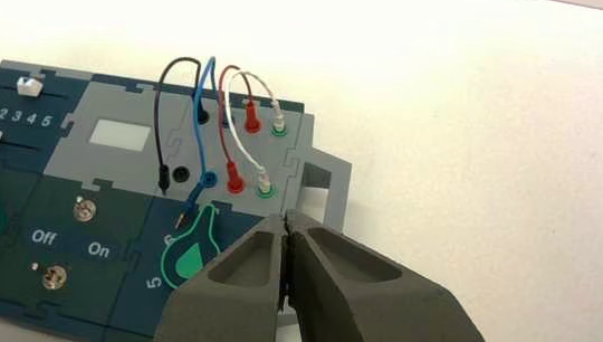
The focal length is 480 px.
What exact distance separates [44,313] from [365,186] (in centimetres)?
29.7

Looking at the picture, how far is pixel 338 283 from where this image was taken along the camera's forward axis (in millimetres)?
90

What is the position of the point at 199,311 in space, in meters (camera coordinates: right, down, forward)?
(-0.016, 0.022, 0.076)

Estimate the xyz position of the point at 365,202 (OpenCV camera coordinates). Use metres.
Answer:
(0.060, 0.030, 0.464)

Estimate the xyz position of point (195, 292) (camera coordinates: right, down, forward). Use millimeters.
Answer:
(-18, 21, 82)

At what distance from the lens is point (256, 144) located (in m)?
0.390

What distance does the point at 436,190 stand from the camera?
471mm

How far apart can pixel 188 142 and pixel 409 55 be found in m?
0.294

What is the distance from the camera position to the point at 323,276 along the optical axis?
0.097 m

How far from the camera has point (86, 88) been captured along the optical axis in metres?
0.416

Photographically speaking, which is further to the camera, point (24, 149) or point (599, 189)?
point (599, 189)

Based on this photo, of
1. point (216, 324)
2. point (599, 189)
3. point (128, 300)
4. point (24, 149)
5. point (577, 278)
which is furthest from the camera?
point (599, 189)

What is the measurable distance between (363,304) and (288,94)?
456 mm

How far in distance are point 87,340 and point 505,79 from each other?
18.90 inches

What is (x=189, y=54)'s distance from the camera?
0.552 m

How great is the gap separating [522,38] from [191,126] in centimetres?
40.6

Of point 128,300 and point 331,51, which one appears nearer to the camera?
point 128,300

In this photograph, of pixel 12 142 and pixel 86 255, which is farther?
pixel 12 142

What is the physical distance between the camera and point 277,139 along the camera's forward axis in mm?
392

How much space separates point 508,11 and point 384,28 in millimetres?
154

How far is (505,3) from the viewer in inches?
23.40

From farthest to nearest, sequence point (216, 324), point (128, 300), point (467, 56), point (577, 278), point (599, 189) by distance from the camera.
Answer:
point (467, 56)
point (599, 189)
point (577, 278)
point (128, 300)
point (216, 324)

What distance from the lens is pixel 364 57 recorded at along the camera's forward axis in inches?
21.69
